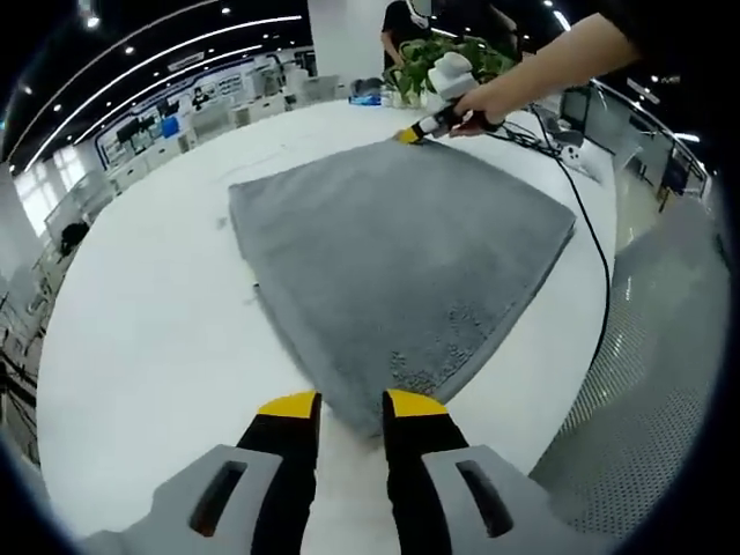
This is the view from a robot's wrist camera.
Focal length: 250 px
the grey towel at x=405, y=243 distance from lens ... 218 mm
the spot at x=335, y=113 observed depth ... 678 mm
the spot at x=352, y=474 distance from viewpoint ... 103 mm
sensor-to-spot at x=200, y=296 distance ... 192 mm
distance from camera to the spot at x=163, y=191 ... 422 mm
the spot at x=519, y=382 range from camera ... 127 mm
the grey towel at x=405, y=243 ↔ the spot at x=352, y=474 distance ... 186 mm
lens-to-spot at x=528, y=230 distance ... 224 mm
